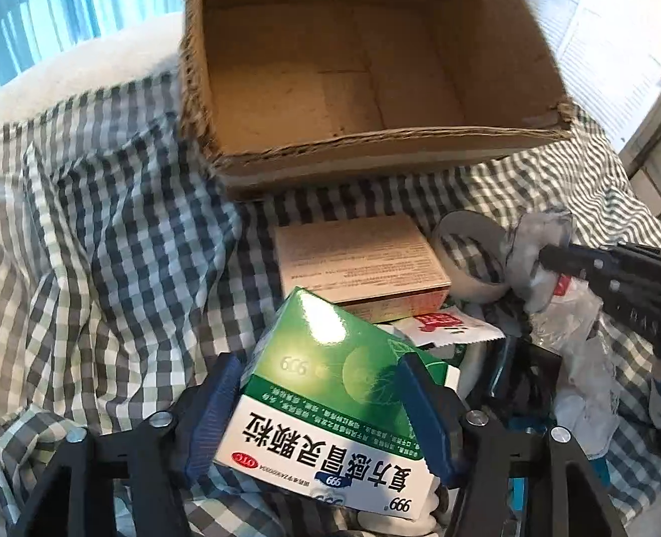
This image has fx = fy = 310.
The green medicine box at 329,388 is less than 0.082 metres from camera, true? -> No
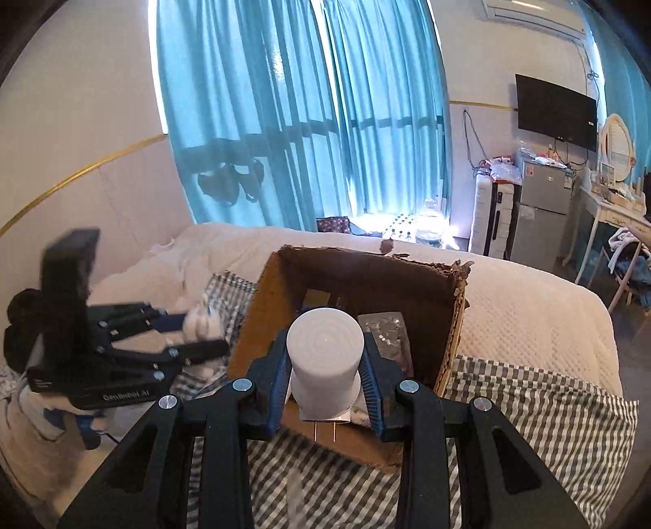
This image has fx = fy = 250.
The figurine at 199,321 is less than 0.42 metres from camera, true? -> Yes
